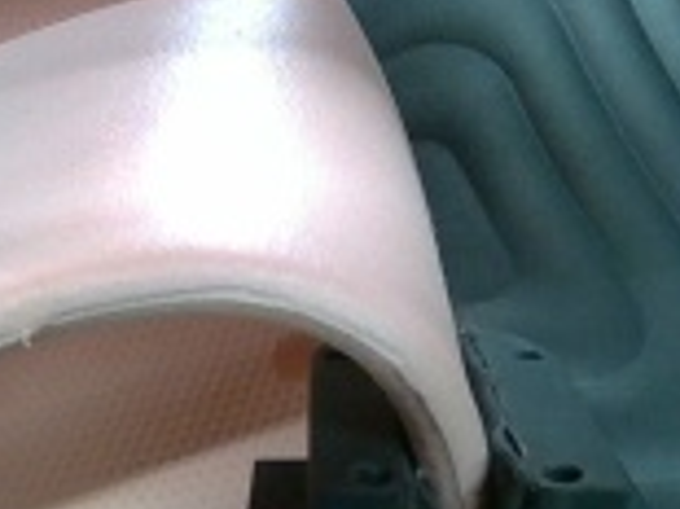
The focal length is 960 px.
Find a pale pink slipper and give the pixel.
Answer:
(59,269)

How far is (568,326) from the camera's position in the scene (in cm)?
19.0

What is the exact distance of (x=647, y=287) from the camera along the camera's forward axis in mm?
193

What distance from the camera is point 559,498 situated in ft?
0.245

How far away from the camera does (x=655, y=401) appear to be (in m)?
0.176
